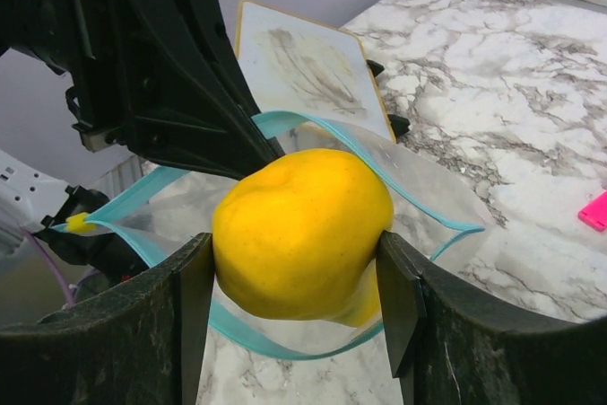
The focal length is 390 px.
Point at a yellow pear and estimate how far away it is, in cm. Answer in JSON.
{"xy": [304, 215], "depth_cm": 12.4}
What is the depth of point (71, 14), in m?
0.163
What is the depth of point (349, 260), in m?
0.128
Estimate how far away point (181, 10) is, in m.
0.179
